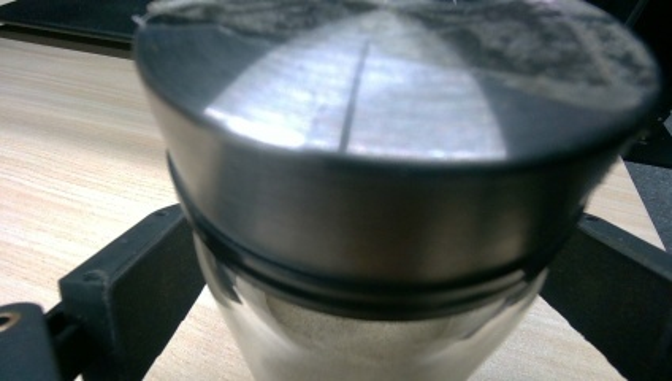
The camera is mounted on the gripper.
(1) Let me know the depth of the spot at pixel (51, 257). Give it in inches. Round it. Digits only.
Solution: 6
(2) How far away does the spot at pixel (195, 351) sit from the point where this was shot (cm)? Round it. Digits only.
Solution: 12
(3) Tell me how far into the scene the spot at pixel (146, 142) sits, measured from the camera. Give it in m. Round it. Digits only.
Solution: 0.20
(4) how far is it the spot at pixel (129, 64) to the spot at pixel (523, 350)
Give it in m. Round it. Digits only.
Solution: 0.31
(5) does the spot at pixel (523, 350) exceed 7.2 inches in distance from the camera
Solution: No.
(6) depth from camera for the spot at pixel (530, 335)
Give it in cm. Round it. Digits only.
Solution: 13
